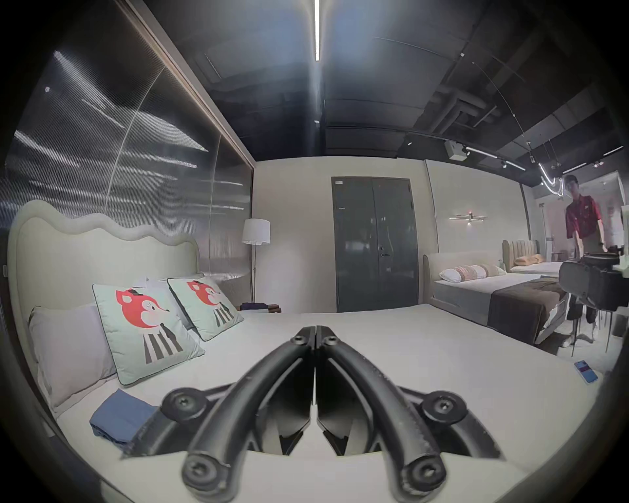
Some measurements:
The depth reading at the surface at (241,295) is 2.5 m.
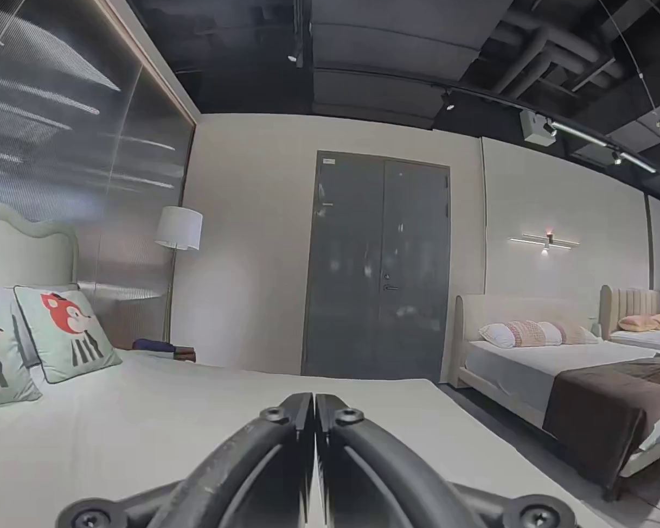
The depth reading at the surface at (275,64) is 3.1 m.
